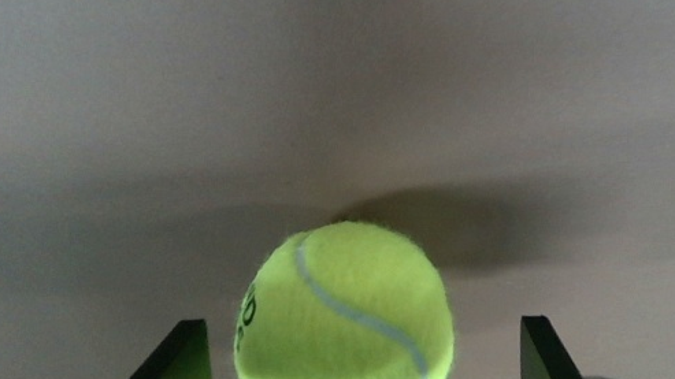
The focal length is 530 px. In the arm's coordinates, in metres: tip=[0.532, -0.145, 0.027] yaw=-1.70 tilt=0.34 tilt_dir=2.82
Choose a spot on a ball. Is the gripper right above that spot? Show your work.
Ball: pixel (344, 356)
Going straight down, the gripper lands at: (365, 328)
Offset right in the image ≈ -0.002 m
Offset up in the image ≈ 0.013 m (measured in the arm's xy plane; from this camera angle, the point appears below the landing spot)
Image right, in the arm's axes = (cos(yaw), sin(yaw)) = (cos(-1.70), sin(-1.70)) = (-0.129, -0.992)
Image up, in the arm's axes = (-sin(yaw), cos(yaw)) = (0.992, -0.129)
Move = offset right × image right + offset up × image up = -0.002 × (-0.129, -0.992) + 0.013 × (0.992, -0.129) = (0.013, 0.000) m
Goal = tip + move = (0.532, -0.145) + (0.013, 0.000) = (0.545, -0.145) m
Distance to move = √(0.013² + 0.000²) = 0.013 m
Lined up (within 0.02 m)? 0.013 < 0.02, so yes
